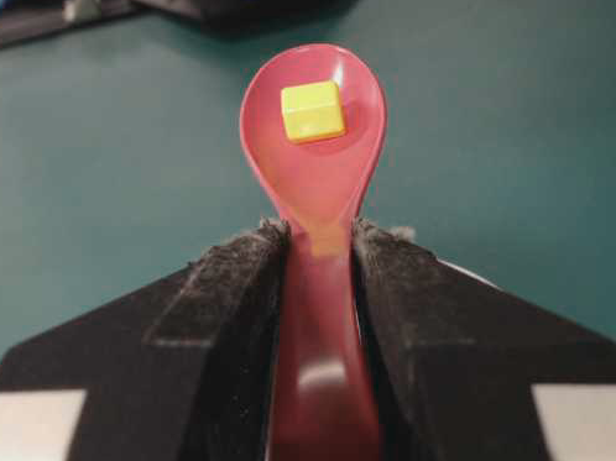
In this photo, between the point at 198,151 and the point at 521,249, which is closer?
the point at 521,249

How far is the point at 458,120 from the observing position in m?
0.511

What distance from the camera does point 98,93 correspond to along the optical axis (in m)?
0.602

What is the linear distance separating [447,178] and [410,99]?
0.260 feet

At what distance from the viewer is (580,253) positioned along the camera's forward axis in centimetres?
42.5

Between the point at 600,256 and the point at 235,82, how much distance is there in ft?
0.946

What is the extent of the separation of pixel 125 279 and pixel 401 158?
182 millimetres

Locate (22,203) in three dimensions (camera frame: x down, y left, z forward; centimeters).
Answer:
(-1.8, 18.8, 53.6)

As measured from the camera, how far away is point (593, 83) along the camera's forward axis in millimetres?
510

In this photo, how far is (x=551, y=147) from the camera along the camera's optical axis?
0.480m

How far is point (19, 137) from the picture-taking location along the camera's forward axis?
0.584 metres

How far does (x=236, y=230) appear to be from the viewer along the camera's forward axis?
481 millimetres

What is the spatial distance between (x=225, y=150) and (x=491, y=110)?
0.176m

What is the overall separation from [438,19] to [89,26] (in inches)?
11.31

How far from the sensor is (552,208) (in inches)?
17.67

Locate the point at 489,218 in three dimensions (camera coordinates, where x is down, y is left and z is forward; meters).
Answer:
(-0.007, -0.103, 0.453)

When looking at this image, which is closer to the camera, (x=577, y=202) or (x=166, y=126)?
(x=577, y=202)

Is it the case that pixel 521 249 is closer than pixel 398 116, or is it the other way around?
pixel 521 249

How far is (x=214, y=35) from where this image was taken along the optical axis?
62.3 cm

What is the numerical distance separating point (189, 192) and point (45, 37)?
0.817ft

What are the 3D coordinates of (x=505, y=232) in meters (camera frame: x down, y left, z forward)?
(0.001, -0.110, 0.444)
